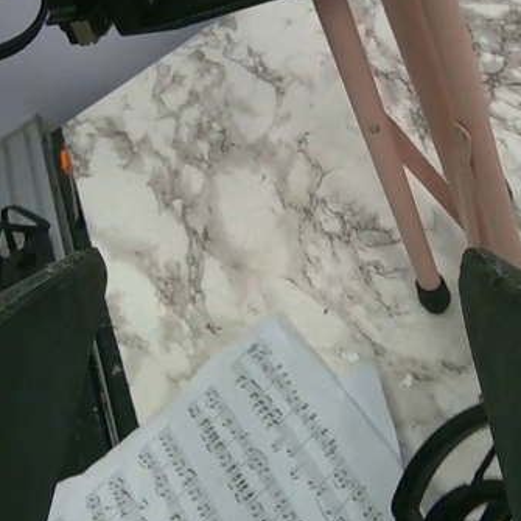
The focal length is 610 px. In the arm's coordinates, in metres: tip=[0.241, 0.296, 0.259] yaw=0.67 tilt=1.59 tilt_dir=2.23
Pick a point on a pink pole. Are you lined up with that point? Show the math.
Pink pole: pixel (339, 27)
Spot straight below the gripper: (461, 503)
Gap right in the picture: about 0.015 m, ignoring height (the point only appears left of the landing spot because of the viewpoint)
Gap up in the picture: about 0.121 m
Picture right, in the arm's axes = (cos(yaw), sin(yaw)) = (cos(0.67), sin(0.67)) = (0.784, 0.621)
Picture up, in the arm's axes = (-sin(yaw), cos(yaw)) = (-0.621, 0.784)
Move = gap right * picture right + gap up * picture up = 0.015 * (0.784, 0.621) + 0.121 * (-0.621, 0.784) = (-0.063, 0.104) m
New position = tip + move = (0.241, 0.296) + (-0.063, 0.104) = (0.178, 0.400) m
Distance to move = sqrt((-0.063)^2 + 0.104^2) = 0.122 m
Lined up (within 0.02 m)? 0.122 >= 0.02, so no
